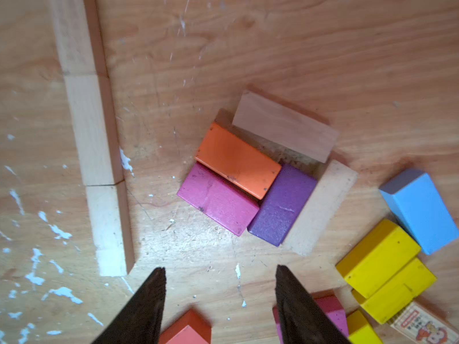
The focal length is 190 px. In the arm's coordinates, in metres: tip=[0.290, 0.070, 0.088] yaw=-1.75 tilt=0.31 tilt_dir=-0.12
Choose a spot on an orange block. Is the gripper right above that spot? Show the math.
Orange block: pixel (237, 160)
Spot straight below the gripper: (224, 223)
Gap right in the image ≈ 0.010 m
Gap up in the image ≈ 0.047 m
Image right, in the arm's axes = (cos(yaw), sin(yaw)) = (cos(-1.75), sin(-1.75)) = (-0.178, -0.984)
Image up, in the arm's axes = (-sin(yaw), cos(yaw)) = (0.984, -0.178)
Move = gap right × image right + gap up × image up = 0.010 × (-0.178, -0.984) + 0.047 × (0.984, -0.178) = (0.044, -0.018) m
Target = tip + move = (0.290, 0.070) + (0.044, -0.018) = (0.334, 0.052) m
Distance to move = √(0.044² + (-0.018)²) = 0.048 m
Lined up (within 0.02 m)? 0.048 ≥ 0.02, so no
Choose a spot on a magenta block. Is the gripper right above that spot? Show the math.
Magenta block: pixel (217, 198)
Spot straight below the gripper: (224, 223)
Gap right in the image ≈ -0.006 m
Gap up in the image ≈ 0.019 m
Image right, in the arm's axes = (cos(yaw), sin(yaw)) = (cos(-1.75), sin(-1.75)) = (-0.178, -0.984)
Image up, in the arm's axes = (-sin(yaw), cos(yaw)) = (0.984, -0.178)
Move = gap right × image right + gap up × image up = -0.006 × (-0.178, -0.984) + 0.019 × (0.984, -0.178) = (0.020, 0.003) m
Target = tip + move = (0.290, 0.070) + (0.020, 0.003) = (0.310, 0.073) m
Distance to move = √(0.020² + 0.003²) = 0.02022 m
Lined up (within 0.02 m)? 0.02022 ≥ 0.02, so no
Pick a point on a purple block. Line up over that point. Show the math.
Purple block: pixel (282, 205)
Spot straight below the gripper: (224, 223)
Gap right in the image ≈ 0.045 m
Gap up in the image ≈ 0.014 m
Image right, in the arm's axes = (cos(yaw), sin(yaw)) = (cos(-1.75), sin(-1.75)) = (-0.178, -0.984)
Image up, in the arm's axes = (-sin(yaw), cos(yaw)) = (0.984, -0.178)
Move = gap right × image right + gap up × image up = 0.045 × (-0.178, -0.984) + 0.014 × (0.984, -0.178) = (0.006, -0.047) m
Target = tip + move = (0.290, 0.070) + (0.006, -0.047) = (0.296, 0.023) m
Distance to move = √(0.006² + (-0.047)²) = 0.047 m
Lined up before moving (within 0.02 m)? 0.047 ≥ 0.02, so no
